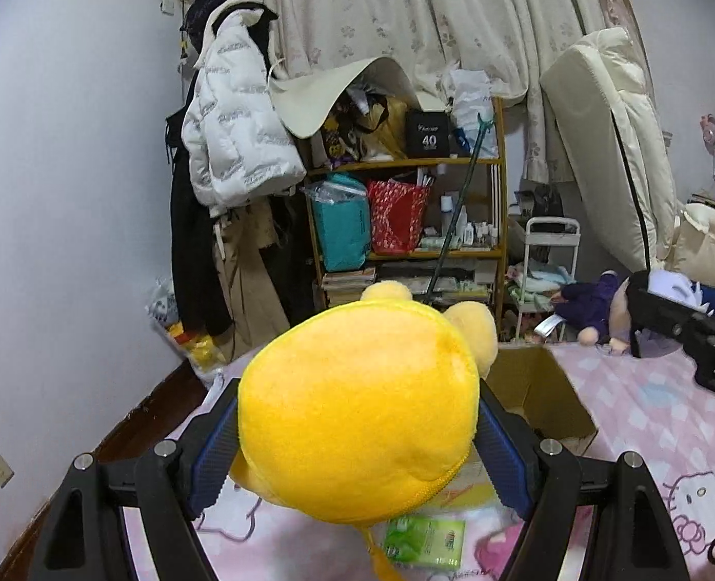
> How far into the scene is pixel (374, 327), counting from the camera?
3.7 in or so.
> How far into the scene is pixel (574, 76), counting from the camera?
22.9 in or so.
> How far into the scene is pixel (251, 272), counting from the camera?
43.2 in or so.
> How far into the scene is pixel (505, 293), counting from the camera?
42.0 in or so.
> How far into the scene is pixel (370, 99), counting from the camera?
37.0 in or so.
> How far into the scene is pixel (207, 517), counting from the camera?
10.4 in or so.
